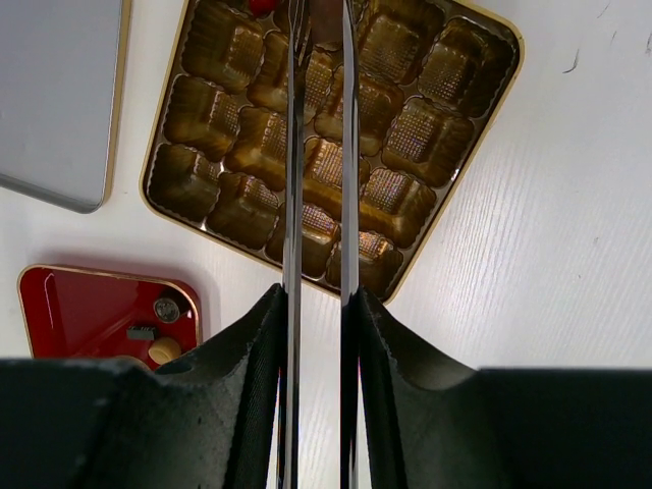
point (528, 164) vs point (69, 199), which is further away
Answer:
It would be point (69, 199).
By how much does the camera's distance to point (2, 218) exceed its distance to point (616, 117)?
Answer:
0.09 metres, approximately.
Which is nearer in depth, point (577, 61) or point (102, 350)?
Answer:
That would be point (577, 61).
Find the depth of point (455, 176).
Answer:
0.23 metres from the camera.
What's the straight distance from point (577, 61) over to point (528, 164)?
Answer:
They're about 0.07 metres apart.
